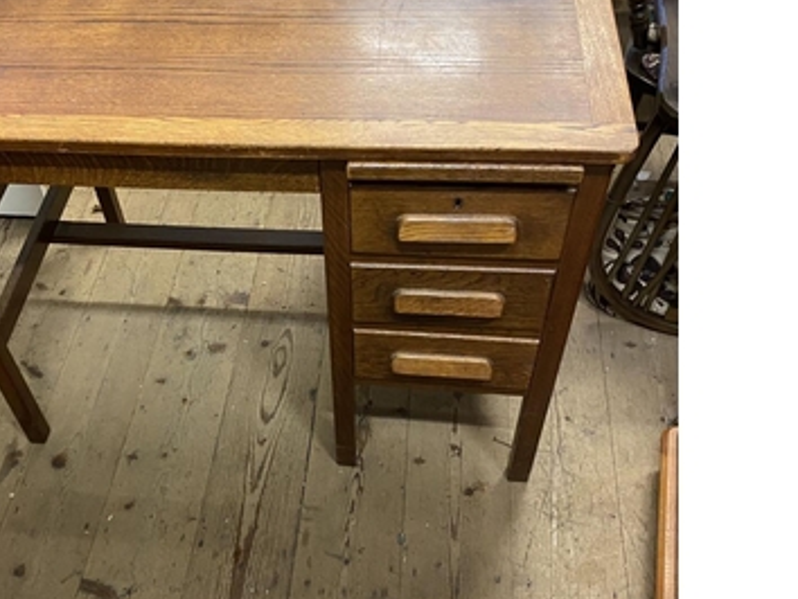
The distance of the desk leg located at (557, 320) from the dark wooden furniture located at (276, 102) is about 55 centimetres.
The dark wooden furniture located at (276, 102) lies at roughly 165 centimetres from the camera.
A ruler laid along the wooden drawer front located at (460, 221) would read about 30 centimetres.
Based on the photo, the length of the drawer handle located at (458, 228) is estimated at 17 centimetres.
